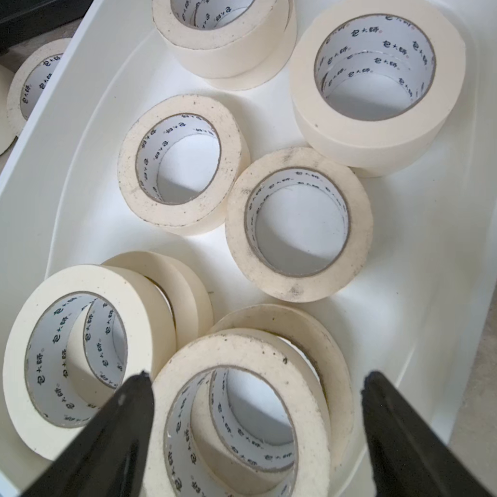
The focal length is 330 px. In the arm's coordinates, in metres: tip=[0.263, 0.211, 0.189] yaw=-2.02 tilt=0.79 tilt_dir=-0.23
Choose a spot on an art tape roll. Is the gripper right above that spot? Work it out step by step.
Art tape roll: pixel (387, 33)
Where the gripper would land: (292, 353)
Offset right in the picture ≈ 0.078 m
Offset up in the picture ≈ 0.212 m
Picture right, in the arm's axes = (cos(yaw), sin(yaw)) = (cos(-2.02), sin(-2.02)) = (-0.434, -0.901)
Picture up, in the arm's axes = (-sin(yaw), cos(yaw)) = (0.901, -0.434)
Move = offset right * picture right + offset up * picture up = 0.078 * (-0.434, -0.901) + 0.212 * (0.901, -0.434) = (0.157, -0.162) m
New position = tip + move = (0.263, 0.211) + (0.157, -0.162) = (0.420, 0.049) m
Distance to move = sqrt(0.157^2 + (-0.162)^2) = 0.226 m
Lined up (within 0.02 m)? 0.226 >= 0.02, so no
